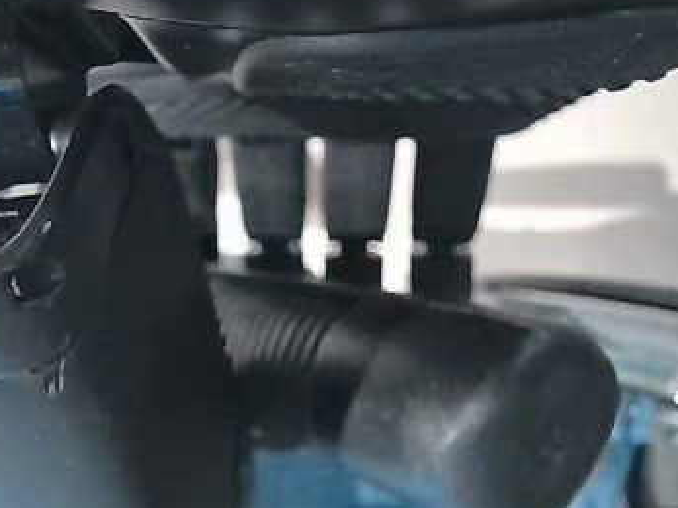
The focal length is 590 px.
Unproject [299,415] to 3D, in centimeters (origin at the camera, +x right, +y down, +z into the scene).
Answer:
(-0.6, 2.6, 9.2)

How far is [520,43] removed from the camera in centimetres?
6.7

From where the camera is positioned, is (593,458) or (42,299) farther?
(593,458)

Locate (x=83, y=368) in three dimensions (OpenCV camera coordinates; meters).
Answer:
(-0.027, 0.012, 0.058)

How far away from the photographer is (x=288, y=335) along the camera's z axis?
9.7 centimetres

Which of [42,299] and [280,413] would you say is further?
[280,413]

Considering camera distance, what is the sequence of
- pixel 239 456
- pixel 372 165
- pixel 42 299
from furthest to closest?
pixel 372 165
pixel 239 456
pixel 42 299

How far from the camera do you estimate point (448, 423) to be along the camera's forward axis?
8.1cm

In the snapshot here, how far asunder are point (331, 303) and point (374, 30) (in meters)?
0.050

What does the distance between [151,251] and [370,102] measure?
0.113 feet

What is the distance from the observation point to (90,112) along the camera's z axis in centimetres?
6.1

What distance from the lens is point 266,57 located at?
65 mm

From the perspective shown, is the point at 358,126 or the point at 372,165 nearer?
the point at 358,126

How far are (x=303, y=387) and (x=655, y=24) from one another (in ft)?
0.208

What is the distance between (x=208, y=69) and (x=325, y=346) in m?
0.045

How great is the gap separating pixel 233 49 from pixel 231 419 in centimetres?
4.8

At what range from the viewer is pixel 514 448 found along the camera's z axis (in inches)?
3.23

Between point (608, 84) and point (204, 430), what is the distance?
6.5 cm

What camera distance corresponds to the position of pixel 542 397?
0.277 ft

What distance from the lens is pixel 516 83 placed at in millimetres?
74

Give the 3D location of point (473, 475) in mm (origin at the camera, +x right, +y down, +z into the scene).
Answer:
(19, 31, 80)

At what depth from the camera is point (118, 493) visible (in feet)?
0.213

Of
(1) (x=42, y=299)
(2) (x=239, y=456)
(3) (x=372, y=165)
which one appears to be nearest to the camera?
(1) (x=42, y=299)
